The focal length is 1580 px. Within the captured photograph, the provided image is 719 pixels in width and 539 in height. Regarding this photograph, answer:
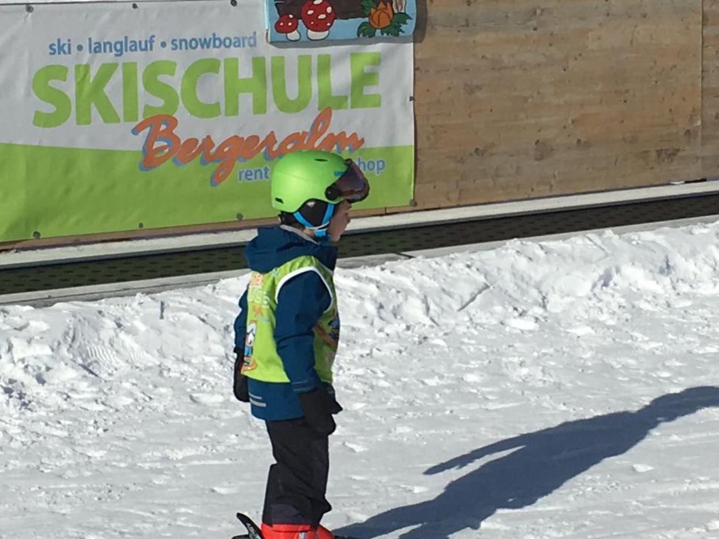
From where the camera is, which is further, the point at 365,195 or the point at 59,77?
the point at 59,77

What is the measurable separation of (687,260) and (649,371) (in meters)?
1.93

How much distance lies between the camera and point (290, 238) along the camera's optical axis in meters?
5.78

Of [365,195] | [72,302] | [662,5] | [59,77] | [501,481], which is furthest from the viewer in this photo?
[662,5]

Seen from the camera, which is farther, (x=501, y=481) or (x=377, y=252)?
(x=377, y=252)

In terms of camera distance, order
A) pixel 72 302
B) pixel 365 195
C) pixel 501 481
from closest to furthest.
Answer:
pixel 365 195
pixel 501 481
pixel 72 302

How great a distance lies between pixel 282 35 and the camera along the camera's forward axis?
39.4 ft

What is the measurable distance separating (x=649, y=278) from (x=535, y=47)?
3.33 metres

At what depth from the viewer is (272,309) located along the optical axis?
577 centimetres

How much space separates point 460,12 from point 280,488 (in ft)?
24.4

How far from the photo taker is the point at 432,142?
1271cm

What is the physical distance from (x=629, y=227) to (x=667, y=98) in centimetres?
203

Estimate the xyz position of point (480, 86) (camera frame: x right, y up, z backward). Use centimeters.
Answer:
(98, 148, -1281)

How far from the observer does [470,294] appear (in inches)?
388

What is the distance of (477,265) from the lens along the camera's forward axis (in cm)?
1019

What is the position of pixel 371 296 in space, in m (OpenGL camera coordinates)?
(0.08, -0.17, -9.69)

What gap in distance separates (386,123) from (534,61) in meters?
1.41

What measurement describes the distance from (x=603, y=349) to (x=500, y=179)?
408 cm

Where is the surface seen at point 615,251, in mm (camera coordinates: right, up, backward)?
(1699, 119, -10459)

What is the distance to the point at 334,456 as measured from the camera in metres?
7.52

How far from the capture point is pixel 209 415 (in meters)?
8.13

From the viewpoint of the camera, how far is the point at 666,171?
1372cm

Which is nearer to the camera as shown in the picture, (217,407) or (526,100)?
(217,407)
